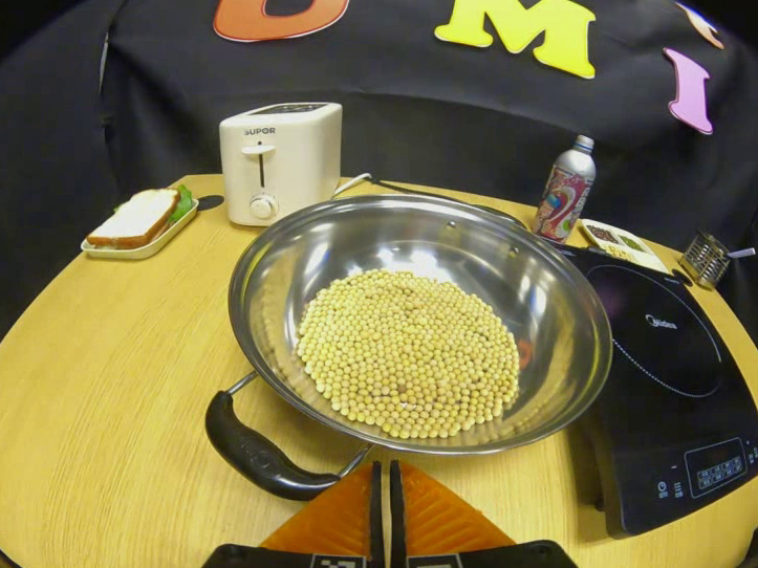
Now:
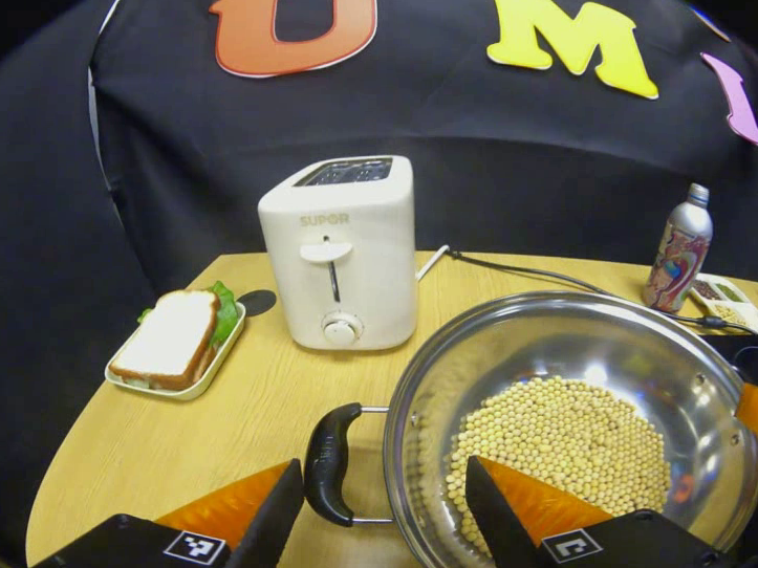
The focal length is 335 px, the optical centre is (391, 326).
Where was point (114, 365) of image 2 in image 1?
[91, 236]
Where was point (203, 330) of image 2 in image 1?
[163, 212]
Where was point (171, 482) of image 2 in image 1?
[113, 314]
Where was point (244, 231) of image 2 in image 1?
[207, 156]
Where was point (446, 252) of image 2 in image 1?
[366, 177]
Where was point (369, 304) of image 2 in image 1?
[285, 191]
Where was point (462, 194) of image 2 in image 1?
[392, 139]
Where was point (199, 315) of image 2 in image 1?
[162, 203]
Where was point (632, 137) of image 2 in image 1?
[559, 107]
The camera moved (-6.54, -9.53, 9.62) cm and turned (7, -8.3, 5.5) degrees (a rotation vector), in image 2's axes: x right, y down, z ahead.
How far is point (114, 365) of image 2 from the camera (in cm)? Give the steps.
Match in image 1: (91, 236)
Lens distortion: too large to triangulate
Depth by eye ≈ 23.6 cm
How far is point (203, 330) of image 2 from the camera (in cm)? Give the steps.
Match in image 1: (163, 212)
Lens distortion: too large to triangulate
Depth by eye ≈ 27.3 cm
